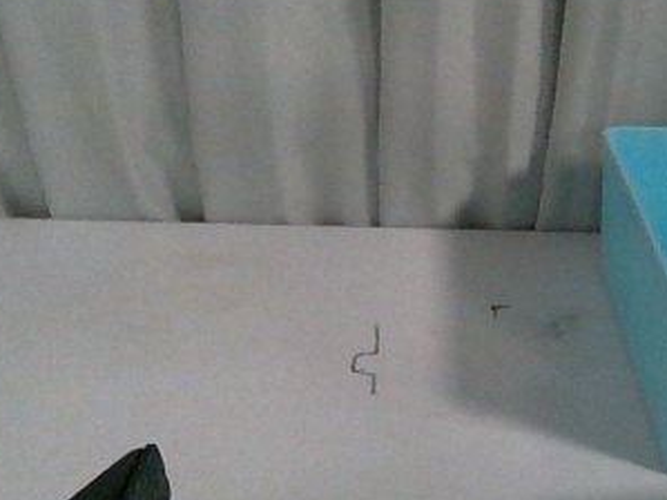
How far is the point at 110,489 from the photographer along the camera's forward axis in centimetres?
9.1

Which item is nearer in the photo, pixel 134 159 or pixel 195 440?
pixel 195 440

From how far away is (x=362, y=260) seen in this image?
639mm

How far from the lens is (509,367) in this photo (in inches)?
20.75

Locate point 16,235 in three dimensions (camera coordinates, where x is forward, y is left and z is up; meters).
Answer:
(0.688, 0.233, 0.010)

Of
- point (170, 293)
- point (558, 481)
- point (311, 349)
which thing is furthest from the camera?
point (170, 293)

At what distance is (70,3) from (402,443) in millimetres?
353

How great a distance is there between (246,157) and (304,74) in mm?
78

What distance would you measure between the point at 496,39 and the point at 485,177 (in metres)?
0.108

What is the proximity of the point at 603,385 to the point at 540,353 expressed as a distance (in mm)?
45

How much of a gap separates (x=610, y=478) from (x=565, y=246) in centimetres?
23.7

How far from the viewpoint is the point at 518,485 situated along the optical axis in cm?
44.4

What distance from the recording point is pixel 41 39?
2.004ft

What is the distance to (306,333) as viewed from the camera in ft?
1.859

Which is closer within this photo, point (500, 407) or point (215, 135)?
point (500, 407)

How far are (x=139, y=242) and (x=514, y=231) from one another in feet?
0.912

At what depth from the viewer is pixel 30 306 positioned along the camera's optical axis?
604 mm

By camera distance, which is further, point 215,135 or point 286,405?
point 215,135

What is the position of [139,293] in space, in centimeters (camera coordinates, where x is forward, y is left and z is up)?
(61.2, 12.8, -2.9)

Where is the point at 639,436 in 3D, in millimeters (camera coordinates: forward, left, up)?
(469, -167, -102)

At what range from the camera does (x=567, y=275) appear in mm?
610

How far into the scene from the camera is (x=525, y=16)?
0.573 m

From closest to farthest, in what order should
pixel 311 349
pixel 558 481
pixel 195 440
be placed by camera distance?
1. pixel 558 481
2. pixel 195 440
3. pixel 311 349
